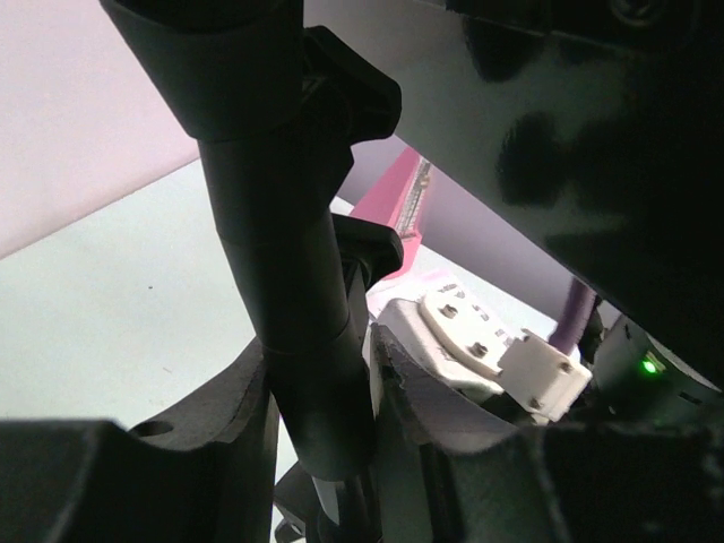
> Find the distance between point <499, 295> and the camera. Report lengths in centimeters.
83.7 centimeters
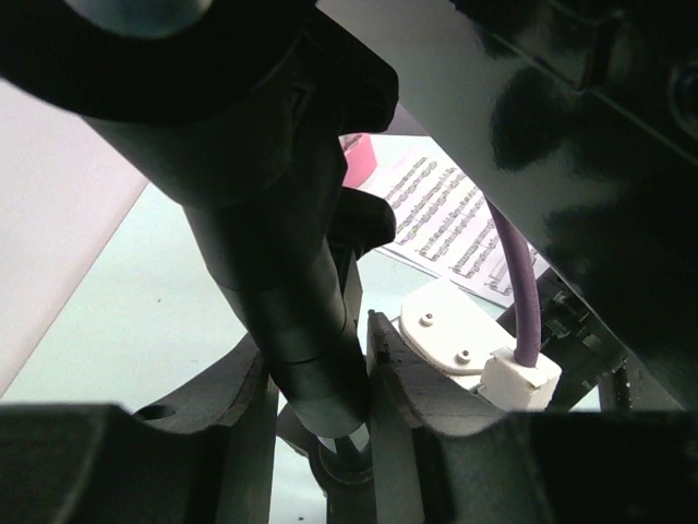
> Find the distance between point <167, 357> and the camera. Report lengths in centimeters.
59.0 centimeters
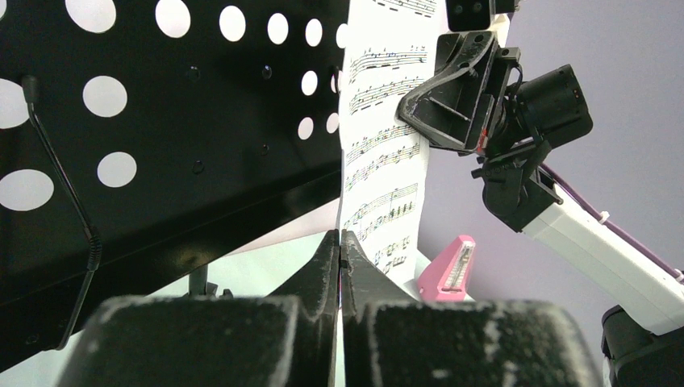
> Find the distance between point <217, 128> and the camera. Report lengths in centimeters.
25.5 centimeters
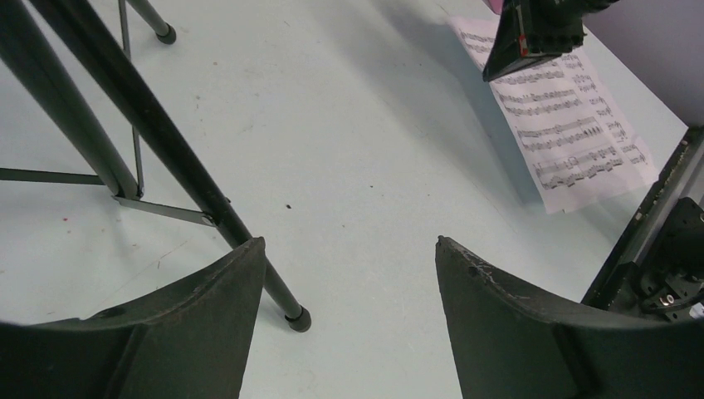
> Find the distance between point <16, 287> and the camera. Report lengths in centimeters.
25.9 centimeters
